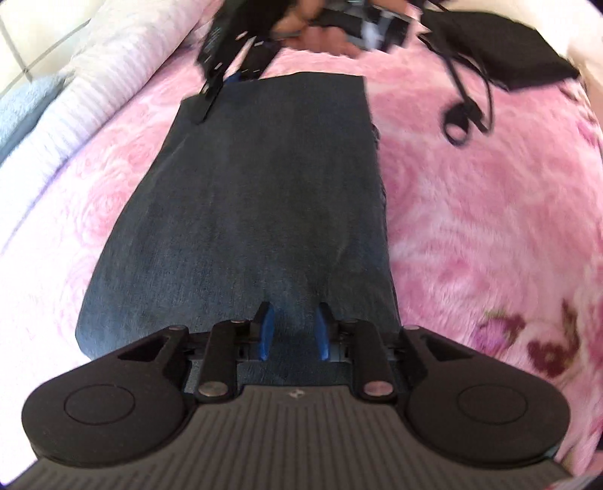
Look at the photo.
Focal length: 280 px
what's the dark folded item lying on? pink floral bedding
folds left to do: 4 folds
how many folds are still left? 4 folds
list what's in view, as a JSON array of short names ["dark grey folded garment", "pink floral blanket", "white padded roll", "blue-grey cushion-like item", "black item with strap", "hand", "black gripper at the top", "black gripper at the bottom"]
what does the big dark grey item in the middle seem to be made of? woven fabric
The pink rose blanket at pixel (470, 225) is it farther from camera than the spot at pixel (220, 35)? Yes
